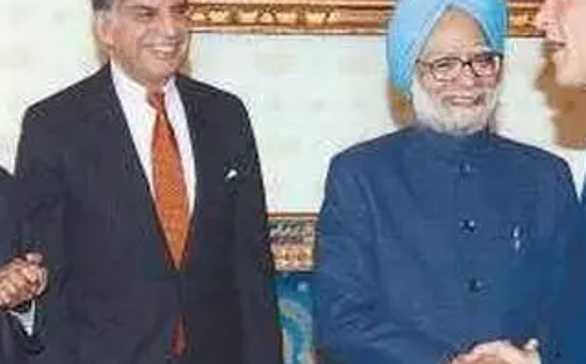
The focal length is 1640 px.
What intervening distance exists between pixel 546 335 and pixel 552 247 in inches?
11.1

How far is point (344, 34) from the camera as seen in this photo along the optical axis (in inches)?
228

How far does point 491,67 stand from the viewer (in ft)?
12.0

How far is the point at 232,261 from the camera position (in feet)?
13.5

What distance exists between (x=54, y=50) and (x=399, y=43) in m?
2.33

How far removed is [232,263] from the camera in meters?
4.12

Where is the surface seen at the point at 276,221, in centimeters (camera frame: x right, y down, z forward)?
(-6, 14, 572)

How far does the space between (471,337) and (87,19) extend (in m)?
2.62

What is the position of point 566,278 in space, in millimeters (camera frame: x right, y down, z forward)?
(526, 185, 3146)

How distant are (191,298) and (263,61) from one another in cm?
194

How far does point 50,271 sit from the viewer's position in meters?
3.95

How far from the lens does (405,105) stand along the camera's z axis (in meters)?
5.88

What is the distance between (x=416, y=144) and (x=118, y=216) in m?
0.80

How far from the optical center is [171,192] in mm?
4068

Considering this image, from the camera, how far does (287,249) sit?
5645 mm

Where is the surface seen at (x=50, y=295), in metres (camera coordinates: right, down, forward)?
(-0.58, 0.27, 3.96)

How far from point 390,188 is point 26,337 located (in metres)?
1.03

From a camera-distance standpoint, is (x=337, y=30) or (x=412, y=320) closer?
(x=412, y=320)

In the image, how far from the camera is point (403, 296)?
3.54m

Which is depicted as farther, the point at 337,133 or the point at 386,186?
the point at 337,133
